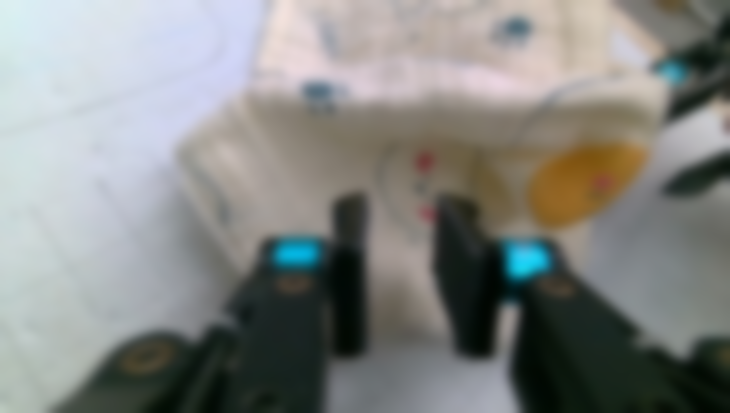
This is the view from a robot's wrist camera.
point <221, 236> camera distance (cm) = 10.8
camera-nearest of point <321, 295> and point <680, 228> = point <321, 295>
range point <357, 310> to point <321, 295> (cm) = 1.3
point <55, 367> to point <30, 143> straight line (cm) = 7.8
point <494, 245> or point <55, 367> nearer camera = point <494, 245>
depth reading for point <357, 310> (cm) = 7.6
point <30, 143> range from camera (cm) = 13.0
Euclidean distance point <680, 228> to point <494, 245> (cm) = 22.9
